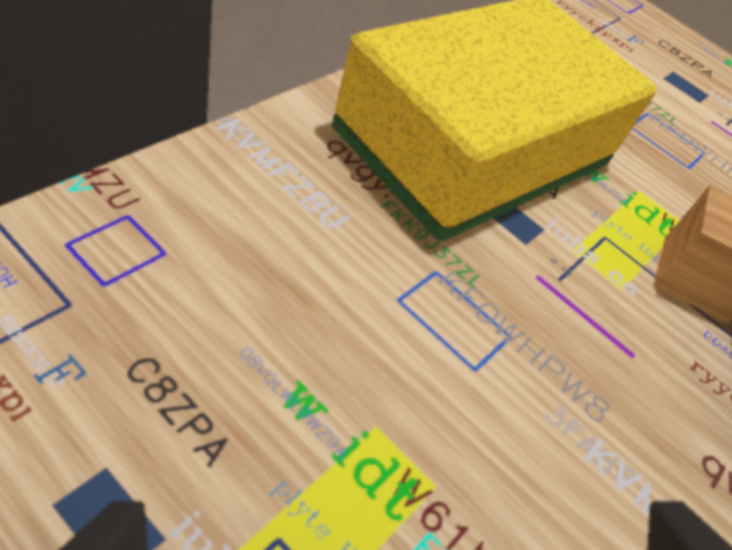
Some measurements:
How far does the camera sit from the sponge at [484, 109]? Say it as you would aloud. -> twenty centimetres
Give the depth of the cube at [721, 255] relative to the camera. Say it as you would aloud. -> twenty-one centimetres
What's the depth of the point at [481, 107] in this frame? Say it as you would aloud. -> twenty centimetres
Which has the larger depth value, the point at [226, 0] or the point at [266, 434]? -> the point at [226, 0]
